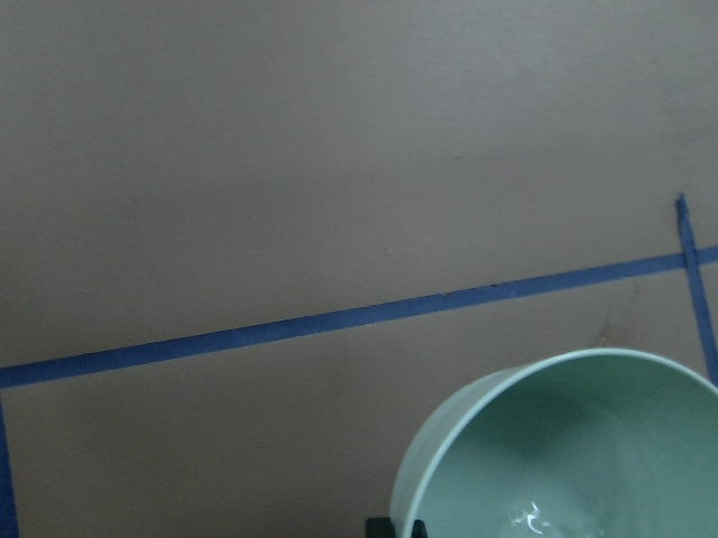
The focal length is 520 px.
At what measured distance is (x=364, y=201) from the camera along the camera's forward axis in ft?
0.952

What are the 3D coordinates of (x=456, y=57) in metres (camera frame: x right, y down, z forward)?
(0.057, -0.127, 0.308)

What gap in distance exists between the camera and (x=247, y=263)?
0.903ft

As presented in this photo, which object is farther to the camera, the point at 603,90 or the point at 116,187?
the point at 603,90

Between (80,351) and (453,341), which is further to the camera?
(453,341)

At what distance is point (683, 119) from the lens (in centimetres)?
33.3

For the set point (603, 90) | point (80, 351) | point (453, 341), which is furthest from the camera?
point (603, 90)

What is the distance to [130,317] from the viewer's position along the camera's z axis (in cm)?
26.2

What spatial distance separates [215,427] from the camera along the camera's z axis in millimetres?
265

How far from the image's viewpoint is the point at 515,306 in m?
0.302

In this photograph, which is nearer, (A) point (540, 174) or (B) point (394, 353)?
(B) point (394, 353)

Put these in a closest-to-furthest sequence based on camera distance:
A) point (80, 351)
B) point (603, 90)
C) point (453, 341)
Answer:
point (80, 351)
point (453, 341)
point (603, 90)

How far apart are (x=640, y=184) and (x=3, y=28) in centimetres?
36.6

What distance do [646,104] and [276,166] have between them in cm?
23.6

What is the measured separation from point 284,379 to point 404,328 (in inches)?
2.77

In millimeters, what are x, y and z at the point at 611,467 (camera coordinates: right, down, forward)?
(98, 76, 202)

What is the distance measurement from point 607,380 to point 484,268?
11.9cm

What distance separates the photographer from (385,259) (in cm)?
29.0

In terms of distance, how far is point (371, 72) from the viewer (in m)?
0.297

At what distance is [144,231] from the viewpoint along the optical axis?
26.7 cm

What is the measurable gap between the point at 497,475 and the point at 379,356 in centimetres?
9.2

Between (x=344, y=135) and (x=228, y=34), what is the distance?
83mm

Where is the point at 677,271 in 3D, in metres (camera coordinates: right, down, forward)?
(0.197, 0.000, 0.324)
